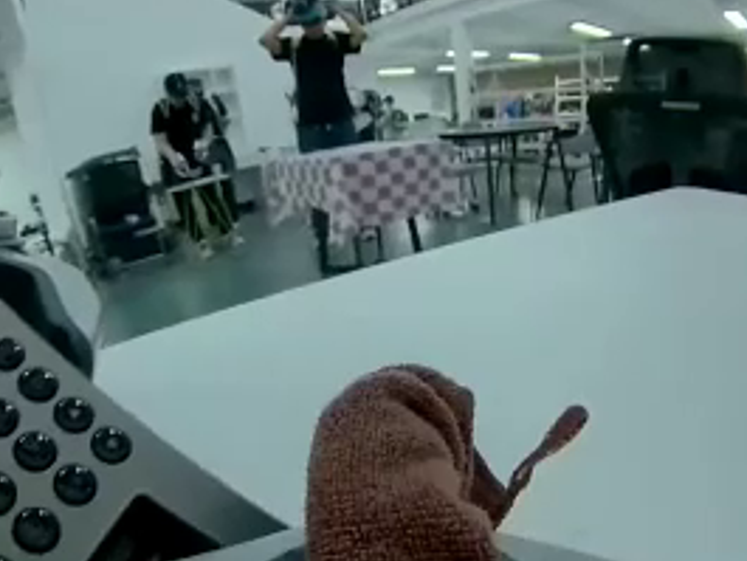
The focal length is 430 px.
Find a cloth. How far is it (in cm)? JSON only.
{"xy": [373, 184], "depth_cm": 186.0}
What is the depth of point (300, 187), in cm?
199.6
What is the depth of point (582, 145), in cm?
285.2
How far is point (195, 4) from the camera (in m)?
3.294
